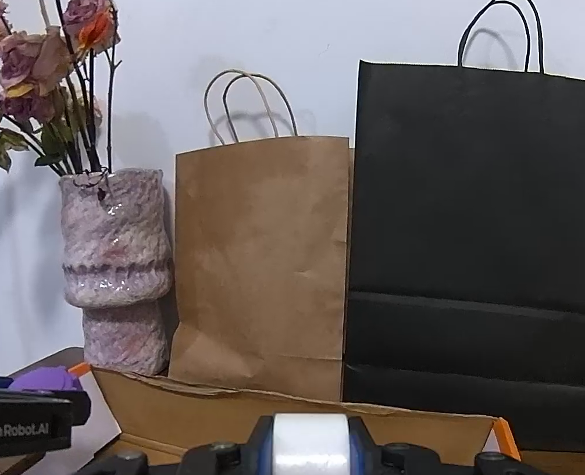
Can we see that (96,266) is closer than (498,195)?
No

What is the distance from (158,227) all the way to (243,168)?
0.394 feet

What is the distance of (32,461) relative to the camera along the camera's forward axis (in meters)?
0.242

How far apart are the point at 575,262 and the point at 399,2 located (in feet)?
1.099

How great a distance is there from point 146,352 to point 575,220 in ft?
1.515

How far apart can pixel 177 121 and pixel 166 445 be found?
384 millimetres

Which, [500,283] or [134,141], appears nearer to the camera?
[500,283]

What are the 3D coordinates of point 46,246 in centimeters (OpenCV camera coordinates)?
(-40.0, -0.3, 62.8)

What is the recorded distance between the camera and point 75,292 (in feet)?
1.431

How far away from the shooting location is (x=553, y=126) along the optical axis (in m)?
0.300

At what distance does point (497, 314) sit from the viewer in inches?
12.66

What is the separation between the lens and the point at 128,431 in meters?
0.330

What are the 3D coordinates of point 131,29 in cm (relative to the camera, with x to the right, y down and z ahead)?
(-22.7, -30.8, 54.2)

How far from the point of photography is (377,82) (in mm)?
350

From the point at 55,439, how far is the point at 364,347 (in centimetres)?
27.5

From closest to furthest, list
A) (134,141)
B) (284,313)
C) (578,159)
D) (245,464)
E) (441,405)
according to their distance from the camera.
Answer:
(245,464)
(578,159)
(441,405)
(284,313)
(134,141)

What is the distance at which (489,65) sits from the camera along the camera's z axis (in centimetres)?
41.2

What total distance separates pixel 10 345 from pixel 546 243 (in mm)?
864

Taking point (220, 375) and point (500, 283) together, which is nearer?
point (500, 283)

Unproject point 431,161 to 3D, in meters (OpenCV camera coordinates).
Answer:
(0.111, -0.065, 0.338)

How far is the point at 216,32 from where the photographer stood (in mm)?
503

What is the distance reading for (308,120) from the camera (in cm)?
47.6

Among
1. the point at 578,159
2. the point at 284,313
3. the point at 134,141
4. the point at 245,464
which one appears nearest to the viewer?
the point at 245,464
